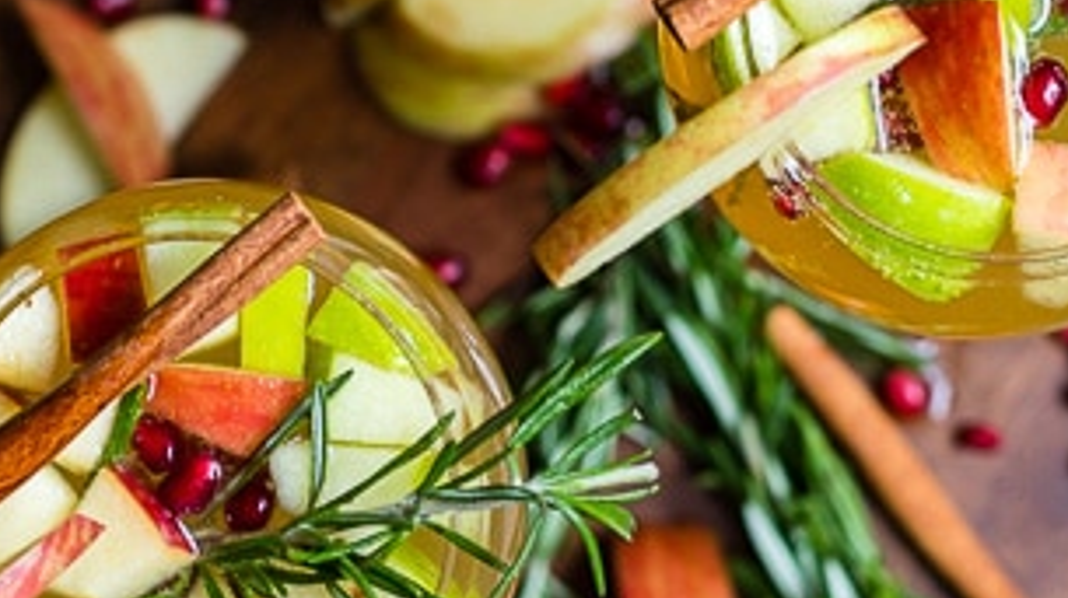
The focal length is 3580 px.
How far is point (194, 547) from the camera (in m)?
0.482
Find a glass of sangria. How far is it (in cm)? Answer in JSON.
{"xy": [208, 505], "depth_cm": 48.4}
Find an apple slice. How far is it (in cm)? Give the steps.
Position in the image: (716, 145)
Edges: (541, 267), (905, 15)
Span in the image = sqrt((905 - 541)**2 + (267 - 15)**2) = 443 px
Real span ~ 5.8 cm
Depth = focal length * real span / span in the image = 3580 * 5.8 / 443 = 46.9 cm
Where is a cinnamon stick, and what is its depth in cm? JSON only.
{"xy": [68, 407], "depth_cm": 46.9}
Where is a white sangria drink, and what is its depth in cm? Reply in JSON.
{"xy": [1006, 57], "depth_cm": 48.0}
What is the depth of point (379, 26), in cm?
59.3
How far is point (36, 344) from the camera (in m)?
0.494
